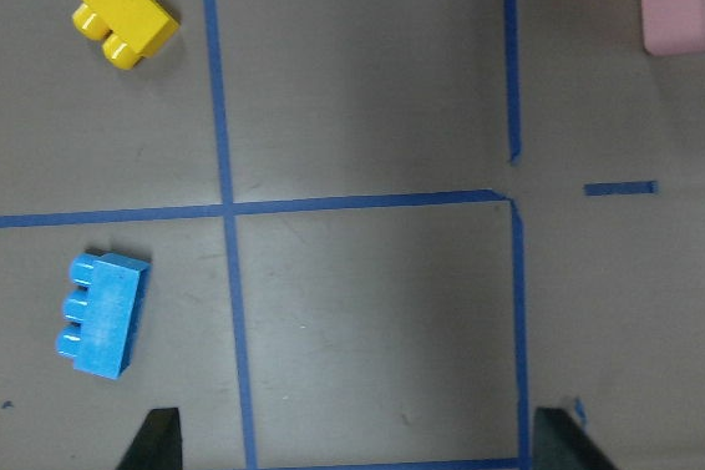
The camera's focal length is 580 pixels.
- Say right or left: which way should the blue block located at (104, 311) move to be centred horizontally in this photo?
- right
- The yellow block located at (117, 14) moves left: farther from gripper?
- yes
- Tell me whether the blue block located at (104, 311) needs to go down or up in the image to reach the yellow block located at (117, 14).
- up
